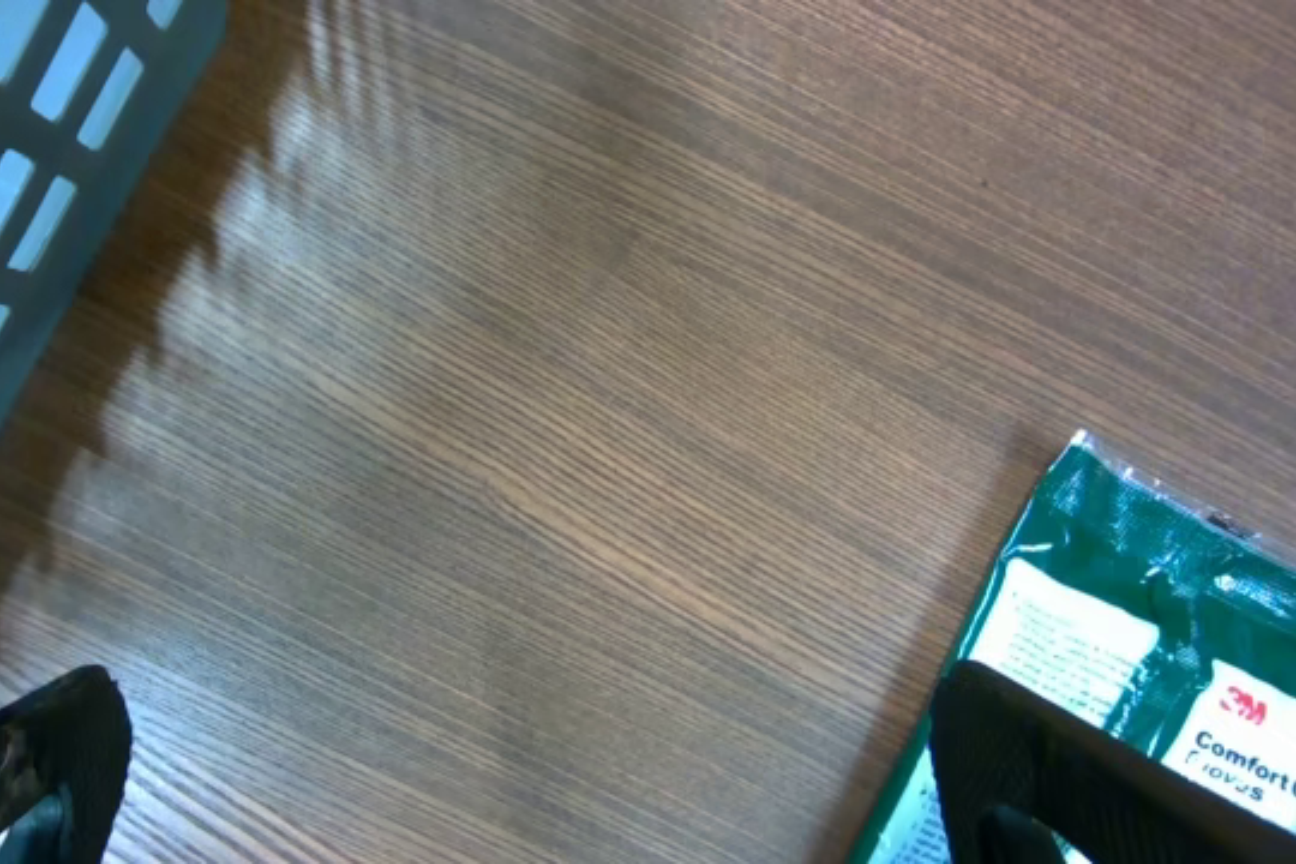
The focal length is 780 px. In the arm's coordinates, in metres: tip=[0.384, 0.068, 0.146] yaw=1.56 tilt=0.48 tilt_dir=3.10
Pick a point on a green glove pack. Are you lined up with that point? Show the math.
Green glove pack: at (1138, 608)
Where the gripper would land: (525, 548)
Error right in the image: about 0.197 m
Error up in the image: about -0.018 m
Image right, in the arm's axes = (cos(yaw), sin(yaw)) = (cos(1.56), sin(1.56)) = (0.011, 1.000)
Image up, in the arm's axes = (-sin(yaw), cos(yaw)) = (-1.000, 0.011)
Move = error right * image right + error up * image up = 0.197 * (0.011, 1.000) + (-0.018) * (-1.000, 0.011) = (0.020, 0.197) m
Goal = tip + move = (0.384, 0.068) + (0.020, 0.197) = (0.404, 0.265) m
Distance to move = sqrt(0.020^2 + 0.197^2) = 0.198 m
Lined up (within 0.02 m)? 0.198 >= 0.02, so no
